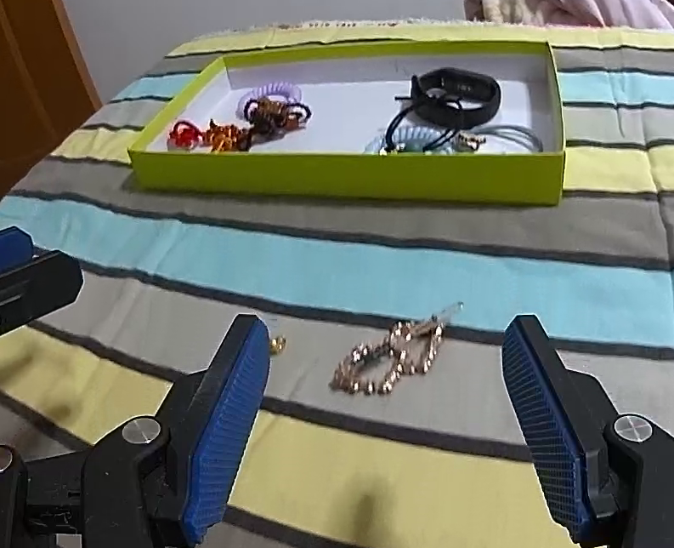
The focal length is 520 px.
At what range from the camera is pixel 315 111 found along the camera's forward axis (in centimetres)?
38.2

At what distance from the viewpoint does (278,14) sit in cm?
130.1

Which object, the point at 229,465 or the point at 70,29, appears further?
the point at 70,29

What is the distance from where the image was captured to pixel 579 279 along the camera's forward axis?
0.751 ft

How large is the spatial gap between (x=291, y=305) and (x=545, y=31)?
0.356m

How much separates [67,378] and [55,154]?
0.886ft

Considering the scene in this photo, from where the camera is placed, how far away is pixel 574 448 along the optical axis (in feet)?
0.255

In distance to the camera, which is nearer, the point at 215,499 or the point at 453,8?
the point at 215,499

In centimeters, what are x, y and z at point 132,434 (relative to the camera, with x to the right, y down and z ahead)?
(-3.5, 2.8, 8.3)

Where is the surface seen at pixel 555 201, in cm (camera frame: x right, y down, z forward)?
(11.8, -3.7, 26.3)

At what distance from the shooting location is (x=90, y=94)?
3.424 ft

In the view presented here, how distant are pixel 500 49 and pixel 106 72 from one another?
1354mm

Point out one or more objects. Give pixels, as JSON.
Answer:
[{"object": "rose-gold bracelet", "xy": [391, 359]}]

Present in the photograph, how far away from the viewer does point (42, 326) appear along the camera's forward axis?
278mm

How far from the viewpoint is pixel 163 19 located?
1269 millimetres

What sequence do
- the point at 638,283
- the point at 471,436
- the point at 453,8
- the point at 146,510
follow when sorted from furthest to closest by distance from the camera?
the point at 453,8
the point at 638,283
the point at 471,436
the point at 146,510

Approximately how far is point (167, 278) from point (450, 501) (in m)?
0.193

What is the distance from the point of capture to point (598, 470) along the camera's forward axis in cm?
7.3
